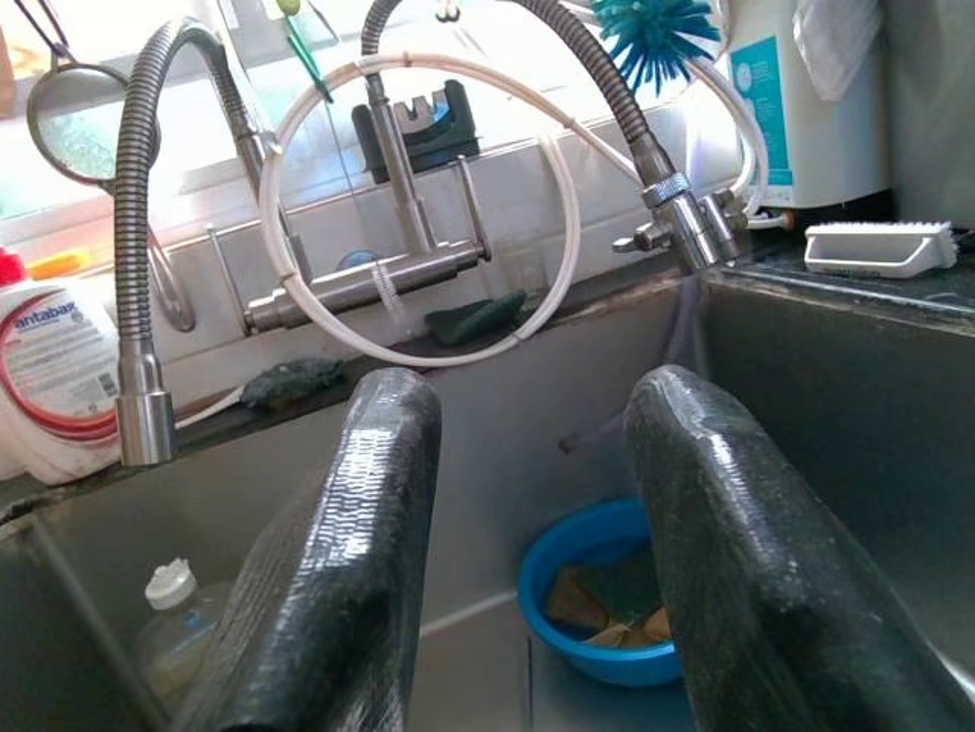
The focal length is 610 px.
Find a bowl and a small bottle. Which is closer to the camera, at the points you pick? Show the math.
Bowl: at (594, 537), depth: about 49.5 cm
Small bottle: at (174, 641), depth: about 39.1 cm
Compare the depths: 39.1 < 49.5
Closer to the camera: small bottle
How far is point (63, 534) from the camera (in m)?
0.414
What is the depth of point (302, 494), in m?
0.066
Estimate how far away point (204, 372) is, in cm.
47.5
